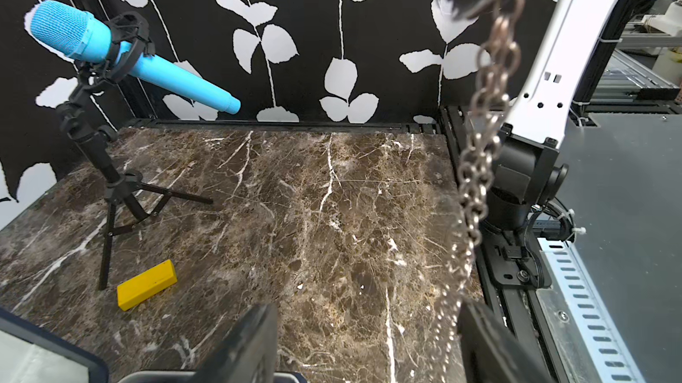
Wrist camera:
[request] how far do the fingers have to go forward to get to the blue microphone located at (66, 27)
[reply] about 24.0 cm
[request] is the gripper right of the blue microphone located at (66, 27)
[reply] yes
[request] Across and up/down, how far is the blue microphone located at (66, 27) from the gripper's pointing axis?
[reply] left: 29.2 cm; up: 5.9 cm
